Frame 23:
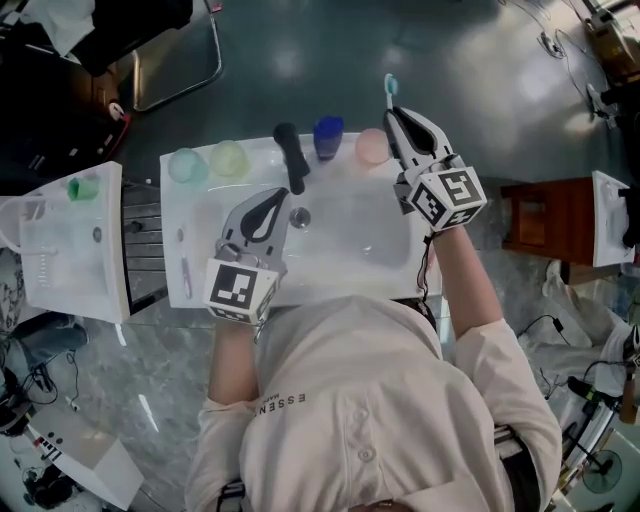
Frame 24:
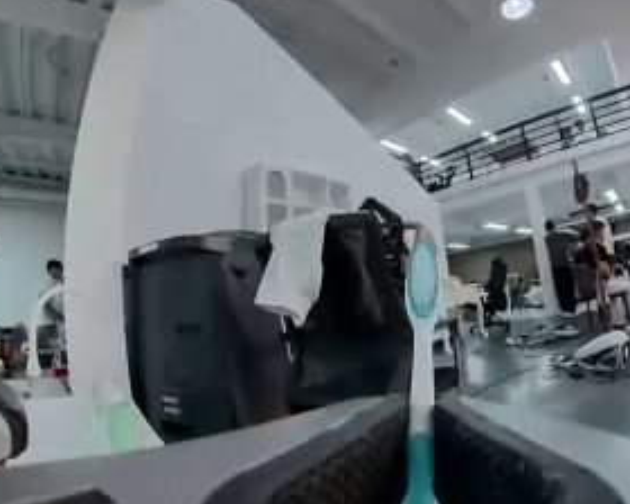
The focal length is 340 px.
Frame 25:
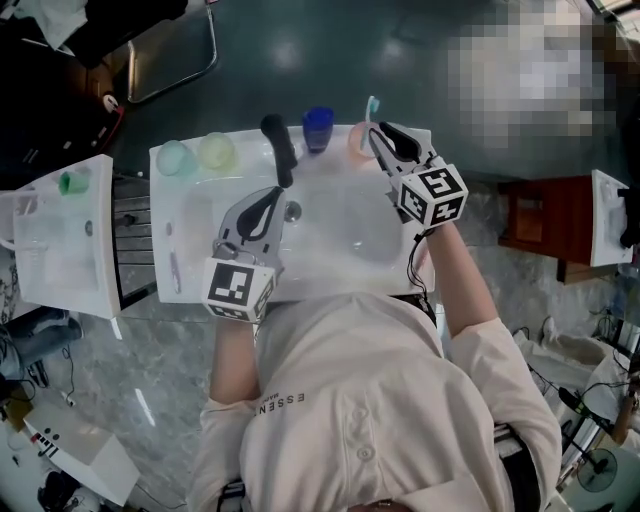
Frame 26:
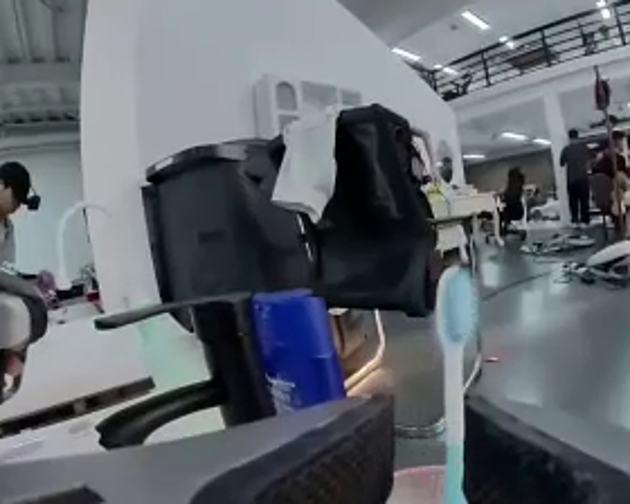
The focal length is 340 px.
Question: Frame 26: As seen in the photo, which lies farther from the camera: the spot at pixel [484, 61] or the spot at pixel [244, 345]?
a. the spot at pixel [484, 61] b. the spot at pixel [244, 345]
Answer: a

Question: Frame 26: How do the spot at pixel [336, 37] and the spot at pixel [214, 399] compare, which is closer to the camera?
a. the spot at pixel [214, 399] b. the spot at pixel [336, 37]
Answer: a

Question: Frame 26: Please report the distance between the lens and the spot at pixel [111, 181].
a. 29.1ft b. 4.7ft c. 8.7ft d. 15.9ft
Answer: b

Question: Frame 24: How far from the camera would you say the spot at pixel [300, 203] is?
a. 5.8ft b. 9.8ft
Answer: b

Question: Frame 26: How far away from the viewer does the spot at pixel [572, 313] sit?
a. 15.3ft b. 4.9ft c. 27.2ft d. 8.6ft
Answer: b

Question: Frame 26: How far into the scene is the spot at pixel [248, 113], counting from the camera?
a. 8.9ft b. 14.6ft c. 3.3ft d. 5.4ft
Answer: a

